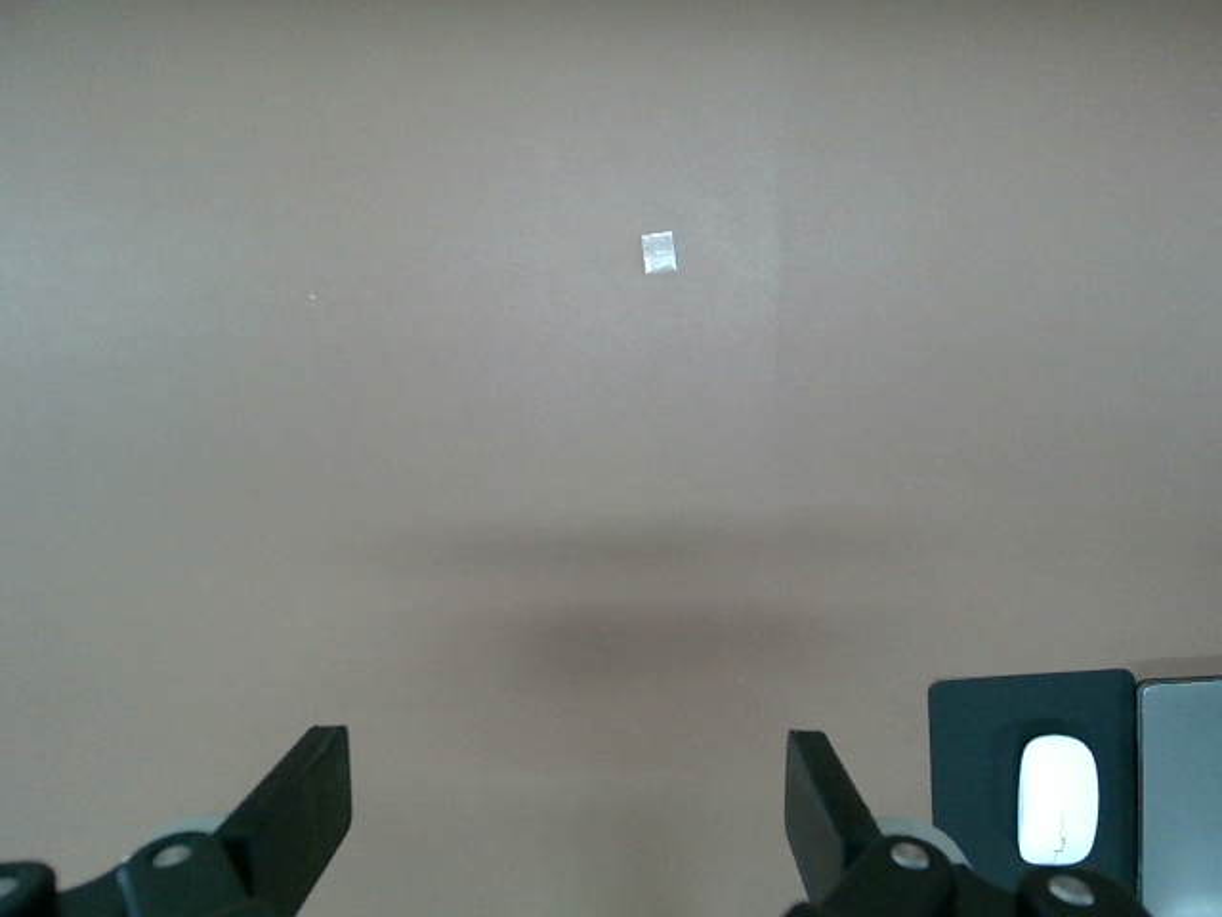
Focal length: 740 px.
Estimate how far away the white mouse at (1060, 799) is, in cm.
55.5
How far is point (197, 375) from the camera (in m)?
0.604
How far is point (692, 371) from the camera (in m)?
0.576
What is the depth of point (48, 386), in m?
0.614
